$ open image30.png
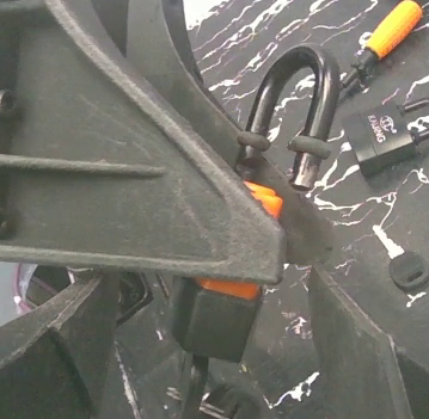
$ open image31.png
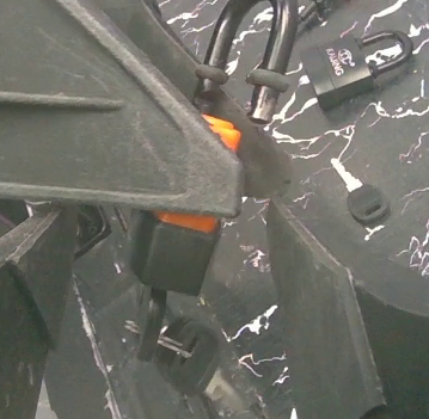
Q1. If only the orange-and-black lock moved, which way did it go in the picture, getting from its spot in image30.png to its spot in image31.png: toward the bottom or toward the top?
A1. Toward the top

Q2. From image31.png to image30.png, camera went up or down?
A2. Up

